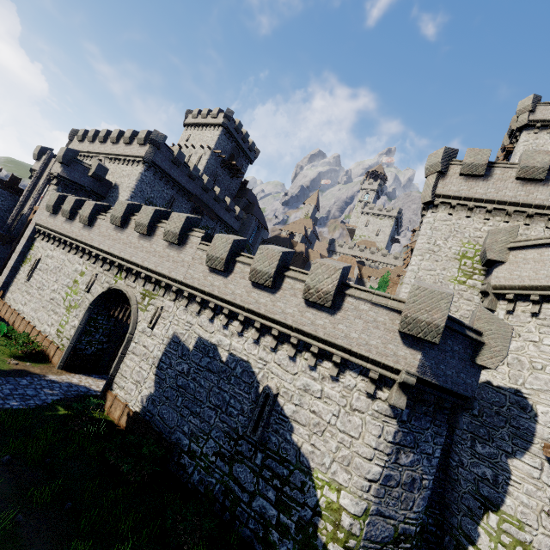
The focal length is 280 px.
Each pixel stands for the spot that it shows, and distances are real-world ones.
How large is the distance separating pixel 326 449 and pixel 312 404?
5.45 ft

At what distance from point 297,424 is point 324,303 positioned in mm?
5126

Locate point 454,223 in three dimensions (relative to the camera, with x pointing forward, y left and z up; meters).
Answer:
(18.19, -11.85, 3.38)

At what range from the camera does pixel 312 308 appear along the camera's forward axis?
1209 centimetres

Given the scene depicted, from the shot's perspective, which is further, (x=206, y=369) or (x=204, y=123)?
(x=204, y=123)

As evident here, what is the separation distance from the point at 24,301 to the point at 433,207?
32887 millimetres

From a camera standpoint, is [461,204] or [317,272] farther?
[461,204]

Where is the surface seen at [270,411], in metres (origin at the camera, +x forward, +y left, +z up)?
(11.94, 0.21, -5.91)

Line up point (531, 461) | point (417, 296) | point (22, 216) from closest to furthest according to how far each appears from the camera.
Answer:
point (417, 296) → point (531, 461) → point (22, 216)

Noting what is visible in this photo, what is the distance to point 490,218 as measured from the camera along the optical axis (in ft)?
57.1

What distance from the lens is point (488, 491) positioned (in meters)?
11.9

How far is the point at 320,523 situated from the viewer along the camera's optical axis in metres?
10.1

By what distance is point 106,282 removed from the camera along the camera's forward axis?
19.2 m

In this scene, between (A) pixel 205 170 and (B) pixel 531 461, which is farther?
(A) pixel 205 170

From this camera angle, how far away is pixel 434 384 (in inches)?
400

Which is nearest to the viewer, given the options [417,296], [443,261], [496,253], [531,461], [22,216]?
[417,296]

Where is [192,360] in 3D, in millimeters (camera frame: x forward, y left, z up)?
(14453, 4359, -4494)

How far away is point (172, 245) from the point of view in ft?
55.5

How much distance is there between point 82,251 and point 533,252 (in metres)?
28.8

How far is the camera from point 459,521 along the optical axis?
40.5 feet

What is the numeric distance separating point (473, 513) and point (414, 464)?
4.99 meters

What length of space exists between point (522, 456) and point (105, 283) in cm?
2456

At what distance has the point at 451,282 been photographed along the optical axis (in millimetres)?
17234
